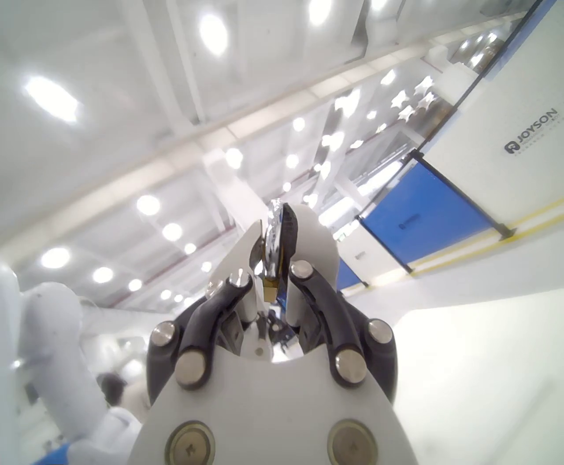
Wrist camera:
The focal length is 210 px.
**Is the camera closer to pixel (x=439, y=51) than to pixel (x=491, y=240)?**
no

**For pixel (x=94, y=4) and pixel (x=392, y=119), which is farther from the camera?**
pixel (x=392, y=119)

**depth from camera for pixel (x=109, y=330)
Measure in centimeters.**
409

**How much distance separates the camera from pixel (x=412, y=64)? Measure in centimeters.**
390

